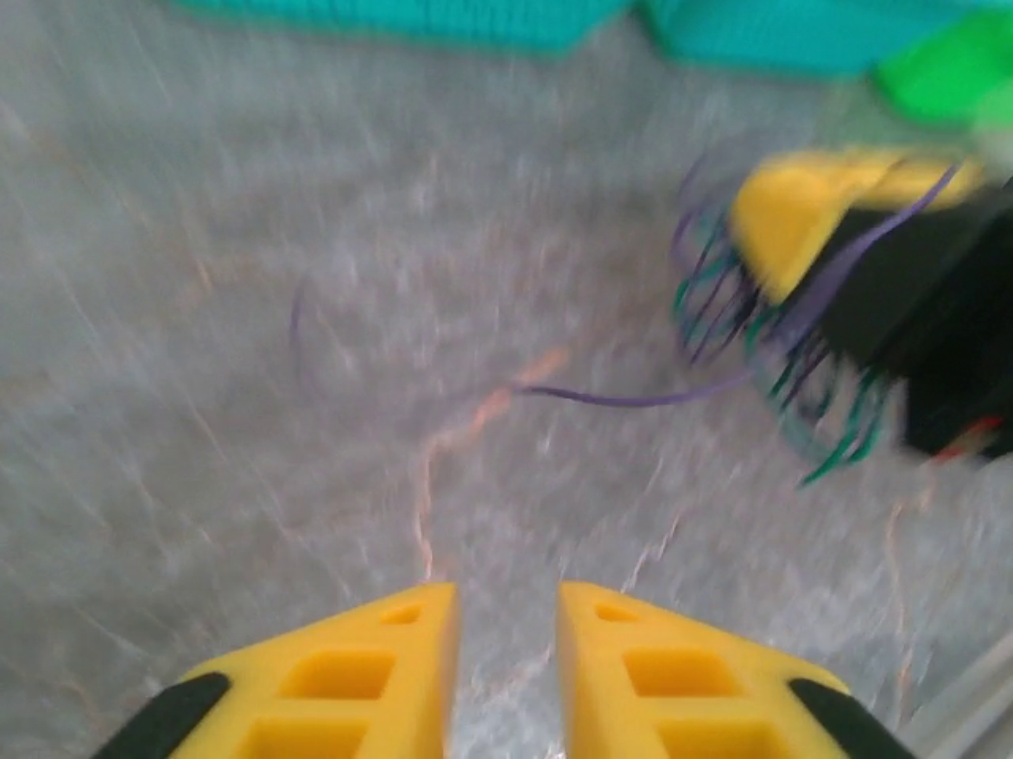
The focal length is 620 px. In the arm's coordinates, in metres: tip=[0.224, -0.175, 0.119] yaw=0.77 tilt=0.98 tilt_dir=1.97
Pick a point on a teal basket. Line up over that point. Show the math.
Teal basket: at (796, 35)
Going straight down, the gripper lands at: (335, 638)
Gap right in the image ≈ 0.223 m
Gap up in the image ≈ 0.332 m
Image right, in the arm's axes = (cos(yaw), sin(yaw)) = (cos(0.77), sin(0.77)) = (0.718, 0.696)
Image up, in the arm's axes = (-sin(yaw), cos(yaw)) = (-0.696, 0.718)
Move = gap right × image right + gap up × image up = 0.223 × (0.718, 0.696) + 0.332 × (-0.696, 0.718) = (-0.071, 0.394) m
New position = tip + move = (0.224, -0.175) + (-0.071, 0.394) = (0.153, 0.219) m
Length of the move = √((-0.071)² + 0.394²) = 0.400 m
Lined up to begin with (within 0.02 m)? 0.400 ≥ 0.02, so no
